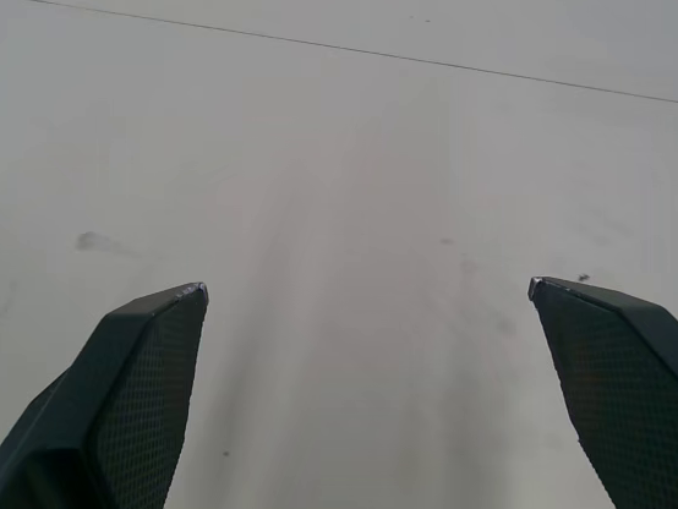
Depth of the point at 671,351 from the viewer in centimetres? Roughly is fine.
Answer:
7
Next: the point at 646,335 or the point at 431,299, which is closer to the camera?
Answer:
point at 646,335
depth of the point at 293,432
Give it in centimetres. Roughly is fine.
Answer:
17
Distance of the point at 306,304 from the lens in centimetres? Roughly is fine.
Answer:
20
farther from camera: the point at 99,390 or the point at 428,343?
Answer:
point at 428,343
